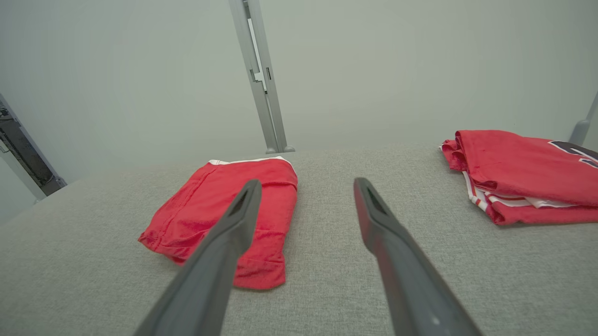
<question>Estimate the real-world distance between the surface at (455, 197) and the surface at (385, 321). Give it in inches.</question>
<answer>Approximately 7.0 inches.</answer>
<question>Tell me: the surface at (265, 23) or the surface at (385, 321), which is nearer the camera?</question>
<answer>The surface at (385, 321).</answer>
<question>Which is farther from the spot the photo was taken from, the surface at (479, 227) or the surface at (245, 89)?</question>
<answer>The surface at (245, 89).</answer>
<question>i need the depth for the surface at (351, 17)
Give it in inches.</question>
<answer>Approximately 23.4 inches.</answer>
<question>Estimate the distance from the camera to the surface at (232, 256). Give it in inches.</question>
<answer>Approximately 3.0 inches.</answer>
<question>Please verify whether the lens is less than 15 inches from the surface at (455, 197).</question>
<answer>Yes.</answer>
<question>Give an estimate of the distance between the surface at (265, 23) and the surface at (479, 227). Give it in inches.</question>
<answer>Approximately 26.2 inches.</answer>
